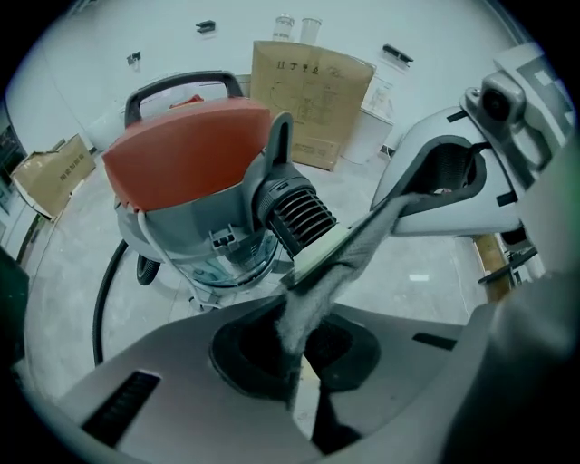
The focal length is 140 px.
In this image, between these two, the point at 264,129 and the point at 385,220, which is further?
the point at 264,129

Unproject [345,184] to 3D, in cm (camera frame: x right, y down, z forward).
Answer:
(36.7, -29.5, 81.4)

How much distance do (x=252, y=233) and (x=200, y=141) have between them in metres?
0.10

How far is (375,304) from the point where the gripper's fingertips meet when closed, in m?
0.52

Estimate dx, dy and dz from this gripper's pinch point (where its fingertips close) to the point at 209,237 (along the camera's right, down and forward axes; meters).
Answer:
(-0.091, -0.046, 0.024)

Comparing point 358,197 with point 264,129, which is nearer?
point 264,129

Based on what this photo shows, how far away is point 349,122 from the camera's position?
0.57 m

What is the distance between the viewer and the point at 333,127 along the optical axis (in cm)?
61.1

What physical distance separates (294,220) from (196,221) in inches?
3.65

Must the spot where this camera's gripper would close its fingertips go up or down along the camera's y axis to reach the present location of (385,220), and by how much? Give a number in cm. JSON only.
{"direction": "up", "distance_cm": 6.0}

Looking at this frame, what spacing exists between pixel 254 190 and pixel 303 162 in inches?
32.80

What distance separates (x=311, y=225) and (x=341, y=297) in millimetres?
451

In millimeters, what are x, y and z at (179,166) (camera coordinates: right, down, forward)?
(-80, -48, 80)

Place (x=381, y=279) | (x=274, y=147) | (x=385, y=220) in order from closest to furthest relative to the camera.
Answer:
(x=385, y=220) < (x=274, y=147) < (x=381, y=279)

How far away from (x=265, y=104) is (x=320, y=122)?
11.75 inches

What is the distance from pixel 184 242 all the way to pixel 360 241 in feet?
0.52

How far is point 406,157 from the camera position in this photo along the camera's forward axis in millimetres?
76

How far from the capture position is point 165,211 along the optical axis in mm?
94

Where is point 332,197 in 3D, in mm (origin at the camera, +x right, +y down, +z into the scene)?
(242, -185, 725)

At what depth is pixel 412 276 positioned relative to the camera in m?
0.52

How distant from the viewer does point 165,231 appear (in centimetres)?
10.5

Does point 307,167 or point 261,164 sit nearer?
point 261,164

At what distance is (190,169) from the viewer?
8.6cm

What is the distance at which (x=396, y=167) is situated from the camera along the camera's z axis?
0.08 m

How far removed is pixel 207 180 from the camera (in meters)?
0.10

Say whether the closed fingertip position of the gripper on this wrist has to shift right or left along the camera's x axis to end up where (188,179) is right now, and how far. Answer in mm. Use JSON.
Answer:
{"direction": "left", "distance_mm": 86}

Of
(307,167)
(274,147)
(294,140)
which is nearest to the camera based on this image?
(274,147)
